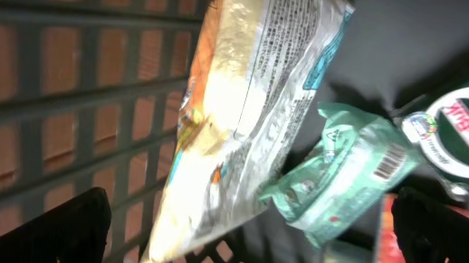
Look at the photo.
Query: how far do I still have to push forward to be even with the teal packet at <364, 157>
(in inches) A rough figure will do. Don't use digits.
Result: Three inches.
Query: How should I move, left or right, to get my gripper in line with the teal packet at <364, 157>?
Result: Right.
